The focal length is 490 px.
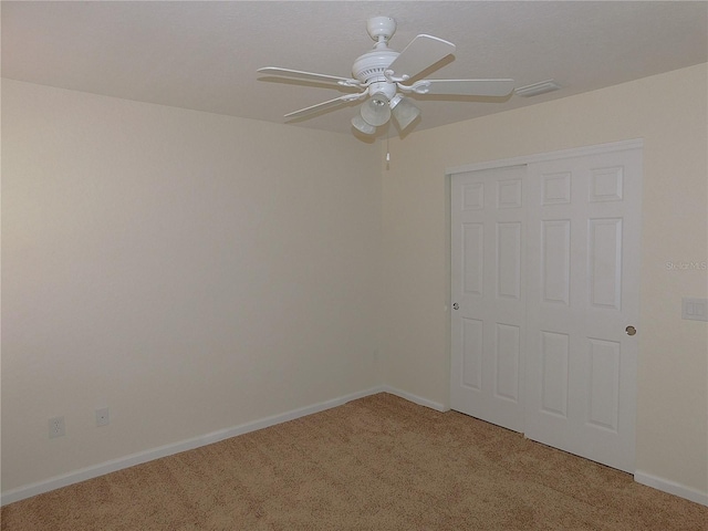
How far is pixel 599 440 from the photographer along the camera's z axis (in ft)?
10.9

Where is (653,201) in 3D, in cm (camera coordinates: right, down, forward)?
(179, -38, 296)

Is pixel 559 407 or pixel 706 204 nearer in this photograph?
pixel 706 204

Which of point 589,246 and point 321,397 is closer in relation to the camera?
point 589,246

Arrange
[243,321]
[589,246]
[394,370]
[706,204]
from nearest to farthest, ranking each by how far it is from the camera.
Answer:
1. [706,204]
2. [589,246]
3. [243,321]
4. [394,370]

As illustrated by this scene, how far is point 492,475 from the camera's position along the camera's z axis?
3191 mm

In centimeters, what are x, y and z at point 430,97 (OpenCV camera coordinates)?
(51, -110, 325)

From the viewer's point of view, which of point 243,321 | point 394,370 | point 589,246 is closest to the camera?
point 589,246

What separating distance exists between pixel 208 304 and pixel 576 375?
268 centimetres

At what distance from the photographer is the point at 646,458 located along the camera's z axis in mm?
3047

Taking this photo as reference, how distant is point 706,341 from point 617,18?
6.02ft

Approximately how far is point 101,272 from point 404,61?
2451 millimetres

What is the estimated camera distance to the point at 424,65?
5.98ft

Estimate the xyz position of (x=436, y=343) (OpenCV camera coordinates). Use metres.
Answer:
(0.72, 0.68, 4.34)

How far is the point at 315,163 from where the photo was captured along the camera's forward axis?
167 inches

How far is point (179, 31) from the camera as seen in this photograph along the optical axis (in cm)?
217

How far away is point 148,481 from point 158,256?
1.48m

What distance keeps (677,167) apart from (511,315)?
1.53m

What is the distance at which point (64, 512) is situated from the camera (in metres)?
2.82

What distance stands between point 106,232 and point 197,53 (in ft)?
4.67

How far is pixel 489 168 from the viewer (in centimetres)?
389

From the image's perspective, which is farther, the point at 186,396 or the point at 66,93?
the point at 186,396

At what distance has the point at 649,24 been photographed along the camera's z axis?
7.10 feet
